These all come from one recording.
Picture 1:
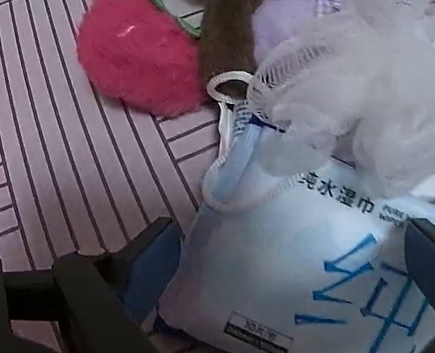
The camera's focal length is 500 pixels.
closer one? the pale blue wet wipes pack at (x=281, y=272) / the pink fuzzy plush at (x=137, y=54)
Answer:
The pale blue wet wipes pack
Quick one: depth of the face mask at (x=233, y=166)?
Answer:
Roughly 17.4 centimeters
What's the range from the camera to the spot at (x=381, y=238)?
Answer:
Roughly 15.7 centimeters
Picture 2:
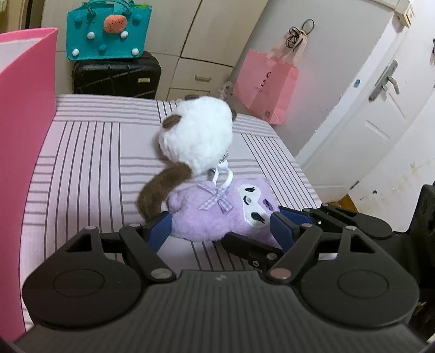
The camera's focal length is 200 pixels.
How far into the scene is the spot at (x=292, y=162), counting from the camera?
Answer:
Roughly 32.7 centimeters
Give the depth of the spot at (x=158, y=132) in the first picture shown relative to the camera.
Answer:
Roughly 21.5 centimeters
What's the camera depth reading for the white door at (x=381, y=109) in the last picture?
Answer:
Roughly 68.7 centimeters
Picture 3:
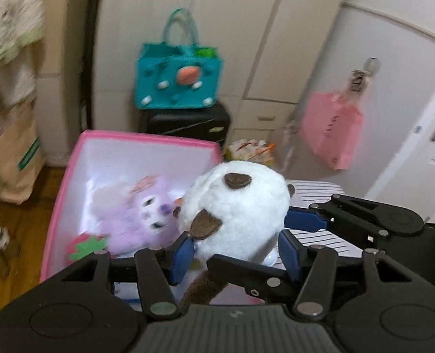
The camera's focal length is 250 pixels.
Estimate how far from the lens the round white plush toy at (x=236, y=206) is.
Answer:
Roughly 14.6 centimeters
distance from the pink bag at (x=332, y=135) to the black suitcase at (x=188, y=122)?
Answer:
Roughly 60.2 centimeters
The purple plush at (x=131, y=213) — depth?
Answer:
Roughly 28.8 centimeters
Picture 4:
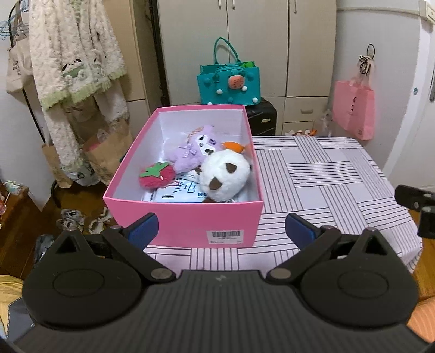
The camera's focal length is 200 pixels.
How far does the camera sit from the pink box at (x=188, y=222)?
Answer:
Roughly 24.6 centimeters
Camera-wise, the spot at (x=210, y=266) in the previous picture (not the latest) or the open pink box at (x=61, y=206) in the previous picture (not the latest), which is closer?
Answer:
The spot at (x=210, y=266) in the previous picture (not the latest)
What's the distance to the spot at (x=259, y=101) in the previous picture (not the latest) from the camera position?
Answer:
Roughly 121.6 centimeters
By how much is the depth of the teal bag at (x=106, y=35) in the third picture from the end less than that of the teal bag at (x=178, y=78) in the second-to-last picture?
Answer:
27.8 centimeters
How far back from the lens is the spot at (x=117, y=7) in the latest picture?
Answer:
Roughly 75.8 centimeters
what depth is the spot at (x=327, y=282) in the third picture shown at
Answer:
Roughly 6.6 centimeters
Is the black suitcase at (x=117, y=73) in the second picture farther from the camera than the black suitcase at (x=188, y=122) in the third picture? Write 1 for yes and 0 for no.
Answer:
0
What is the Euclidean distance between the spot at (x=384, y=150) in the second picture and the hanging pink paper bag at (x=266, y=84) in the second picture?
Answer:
Roughly 99.5 centimeters
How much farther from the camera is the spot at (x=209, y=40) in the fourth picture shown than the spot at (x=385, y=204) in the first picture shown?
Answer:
74.9 centimeters
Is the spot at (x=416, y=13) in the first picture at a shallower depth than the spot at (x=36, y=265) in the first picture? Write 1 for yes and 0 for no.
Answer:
1
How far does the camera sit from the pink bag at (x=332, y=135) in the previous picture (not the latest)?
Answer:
Roughly 98.2 centimeters
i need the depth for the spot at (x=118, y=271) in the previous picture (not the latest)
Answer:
Roughly 9.1 centimeters
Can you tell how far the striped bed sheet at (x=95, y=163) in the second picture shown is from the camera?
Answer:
Roughly 17.5 centimeters
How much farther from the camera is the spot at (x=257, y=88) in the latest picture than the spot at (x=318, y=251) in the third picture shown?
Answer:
83.0 centimeters
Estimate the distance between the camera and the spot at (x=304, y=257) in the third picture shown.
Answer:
Roughly 10.6 centimeters
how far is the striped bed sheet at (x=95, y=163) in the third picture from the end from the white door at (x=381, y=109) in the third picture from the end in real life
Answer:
Roughly 104.5 centimeters
